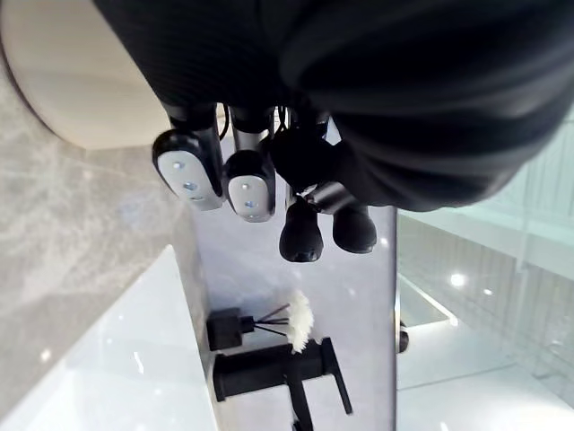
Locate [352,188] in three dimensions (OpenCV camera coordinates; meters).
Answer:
(0.018, -0.011, 0.083)

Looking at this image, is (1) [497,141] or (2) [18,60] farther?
(2) [18,60]

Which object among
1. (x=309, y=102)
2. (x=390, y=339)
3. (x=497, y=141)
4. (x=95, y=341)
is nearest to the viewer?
(x=497, y=141)

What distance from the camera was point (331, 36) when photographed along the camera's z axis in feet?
0.146

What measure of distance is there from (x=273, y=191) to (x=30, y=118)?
134 mm

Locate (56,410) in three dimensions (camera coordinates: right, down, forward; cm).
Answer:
(-13.0, 10.2, 14.6)

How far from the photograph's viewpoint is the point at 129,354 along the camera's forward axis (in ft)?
0.690

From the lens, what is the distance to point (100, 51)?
122 millimetres

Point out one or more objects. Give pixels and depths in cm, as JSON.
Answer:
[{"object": "white cup", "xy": [62, 80], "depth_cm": 12.6}]

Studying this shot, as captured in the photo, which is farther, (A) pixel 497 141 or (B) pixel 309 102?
(B) pixel 309 102

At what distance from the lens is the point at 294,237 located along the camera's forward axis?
12.3cm

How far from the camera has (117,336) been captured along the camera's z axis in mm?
200

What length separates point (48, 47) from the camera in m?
0.115

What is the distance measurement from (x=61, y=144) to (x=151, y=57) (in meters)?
0.142

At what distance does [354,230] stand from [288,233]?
0.030 m

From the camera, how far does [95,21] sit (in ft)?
0.377

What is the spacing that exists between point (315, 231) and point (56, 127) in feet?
0.492

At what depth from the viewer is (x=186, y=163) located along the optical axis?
0.092 meters
